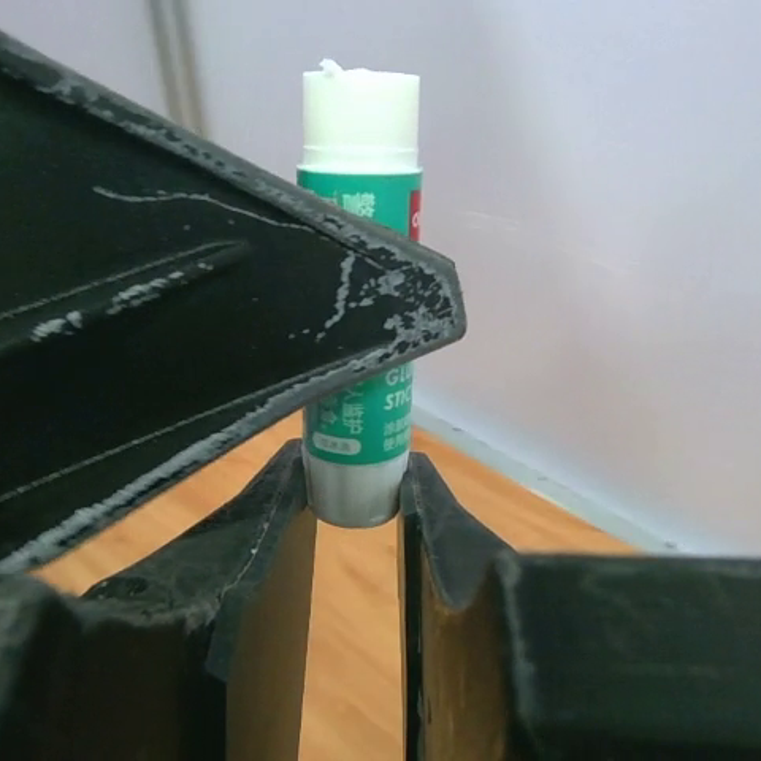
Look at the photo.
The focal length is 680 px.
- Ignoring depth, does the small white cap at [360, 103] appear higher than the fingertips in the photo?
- yes
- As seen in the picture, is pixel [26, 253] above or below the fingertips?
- above
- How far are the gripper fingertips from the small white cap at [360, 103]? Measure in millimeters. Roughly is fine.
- 77 mm
